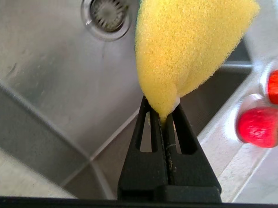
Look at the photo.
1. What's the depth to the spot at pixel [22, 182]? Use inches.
8.1
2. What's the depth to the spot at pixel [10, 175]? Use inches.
7.8
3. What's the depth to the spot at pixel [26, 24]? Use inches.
14.4
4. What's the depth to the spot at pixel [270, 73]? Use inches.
14.6
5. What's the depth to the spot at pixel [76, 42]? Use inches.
16.4
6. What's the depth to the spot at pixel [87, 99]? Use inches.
17.6
